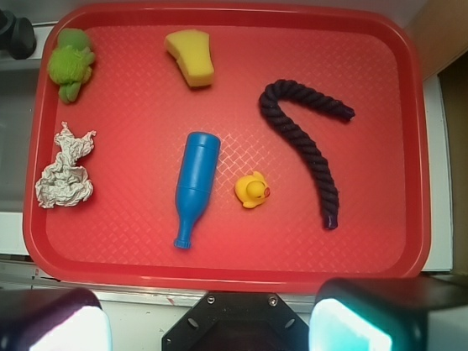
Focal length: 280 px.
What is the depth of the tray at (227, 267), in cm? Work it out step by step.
True span ≈ 43.3 cm
Edges: (32, 138), (427, 154)
Apparent span = √((427 − 32)² + (154 − 138)²) = 395 px
Distance = focal length × true span / apparent span = 280 × 43.3 / 395 = 30.7 cm
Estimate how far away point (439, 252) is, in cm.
28.1
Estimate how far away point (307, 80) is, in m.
0.303
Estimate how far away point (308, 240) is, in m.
0.288
